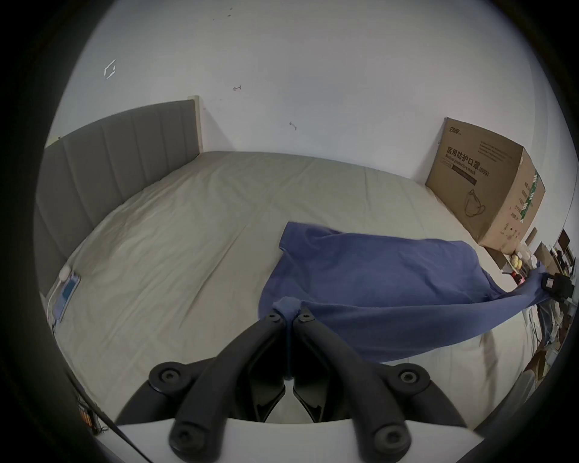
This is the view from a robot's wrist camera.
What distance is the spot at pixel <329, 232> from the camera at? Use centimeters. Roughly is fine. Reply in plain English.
The spot at pixel <329, 232> is at a depth of 39 cm.

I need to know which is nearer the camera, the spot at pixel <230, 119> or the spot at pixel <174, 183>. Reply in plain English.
Between the spot at pixel <230, 119> and the spot at pixel <174, 183>, the lens is nearest to the spot at pixel <174, 183>.

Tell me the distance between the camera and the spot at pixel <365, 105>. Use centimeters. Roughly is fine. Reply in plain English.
The depth of the spot at pixel <365, 105> is 70 cm.

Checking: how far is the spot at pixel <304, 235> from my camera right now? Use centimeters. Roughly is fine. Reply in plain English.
Looking through the camera, the spot at pixel <304, 235> is about 38 cm away.

